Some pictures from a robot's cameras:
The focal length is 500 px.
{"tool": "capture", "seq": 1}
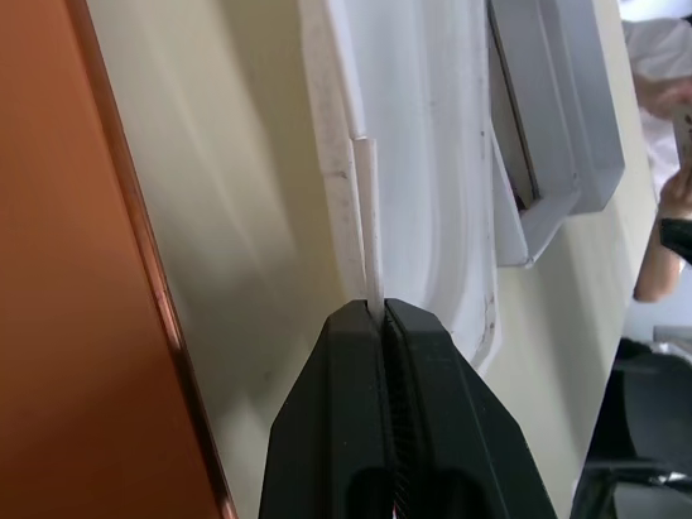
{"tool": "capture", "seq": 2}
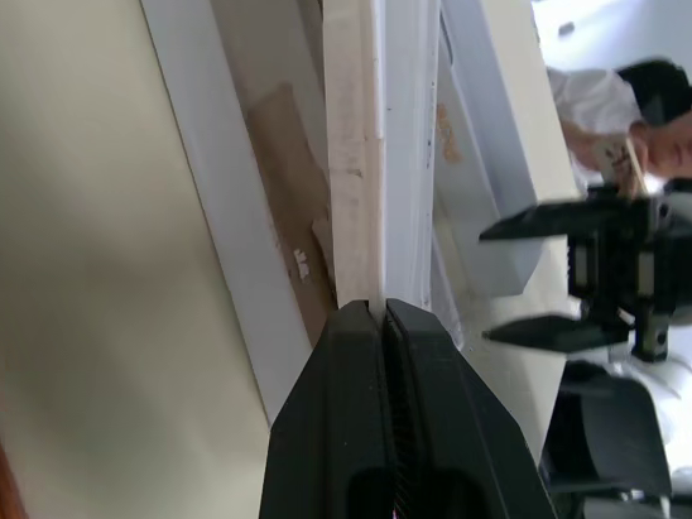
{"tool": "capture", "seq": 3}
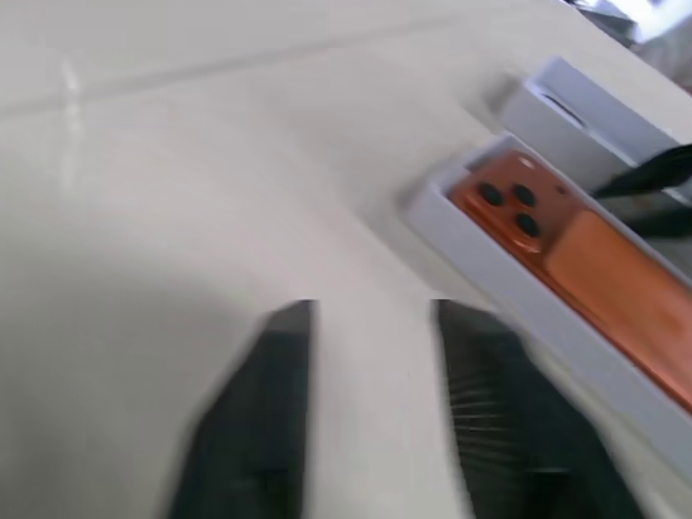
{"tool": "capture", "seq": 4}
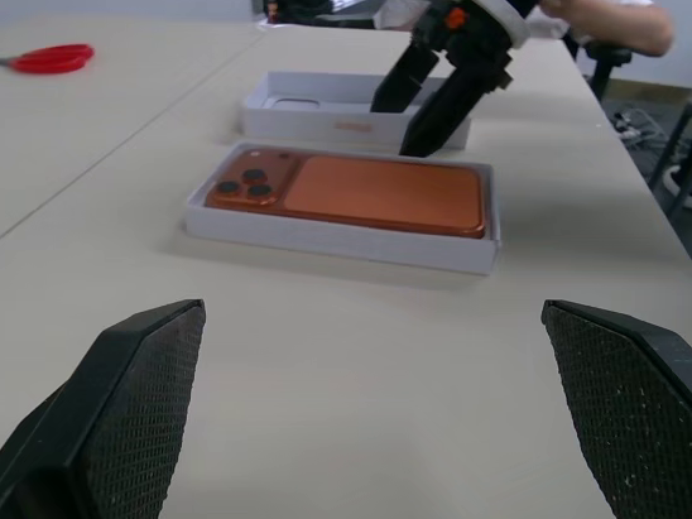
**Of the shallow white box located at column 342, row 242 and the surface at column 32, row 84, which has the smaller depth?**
The shallow white box located at column 342, row 242

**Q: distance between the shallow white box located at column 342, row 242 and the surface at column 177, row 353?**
Approx. 18.3 cm

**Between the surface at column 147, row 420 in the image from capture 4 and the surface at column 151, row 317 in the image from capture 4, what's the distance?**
Approx. 1.8 cm

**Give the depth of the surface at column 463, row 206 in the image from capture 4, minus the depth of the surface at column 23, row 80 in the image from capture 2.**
17.7 cm

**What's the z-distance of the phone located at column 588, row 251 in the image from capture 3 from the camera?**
Approx. 21.2 cm

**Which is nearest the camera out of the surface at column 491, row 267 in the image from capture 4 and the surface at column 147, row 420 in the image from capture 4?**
The surface at column 147, row 420 in the image from capture 4

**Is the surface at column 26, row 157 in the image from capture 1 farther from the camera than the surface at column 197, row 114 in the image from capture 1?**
No

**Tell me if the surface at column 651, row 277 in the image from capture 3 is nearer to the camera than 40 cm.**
Yes

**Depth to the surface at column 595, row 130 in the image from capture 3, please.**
Approx. 32.0 cm

